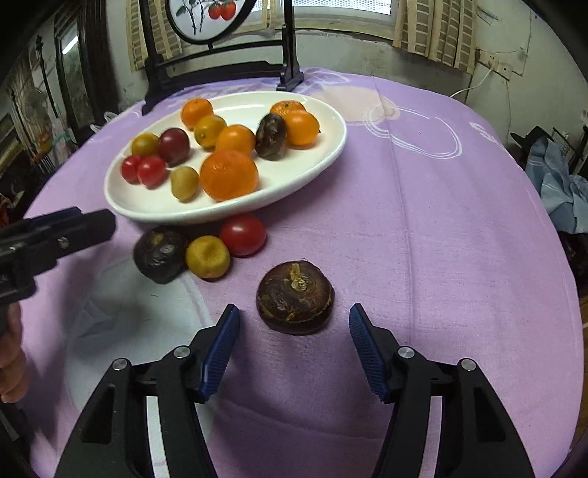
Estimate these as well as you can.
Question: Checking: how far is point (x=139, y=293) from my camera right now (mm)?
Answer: 134

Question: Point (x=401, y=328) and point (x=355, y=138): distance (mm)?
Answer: 209

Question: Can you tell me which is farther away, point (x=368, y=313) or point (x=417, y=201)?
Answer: point (x=417, y=201)

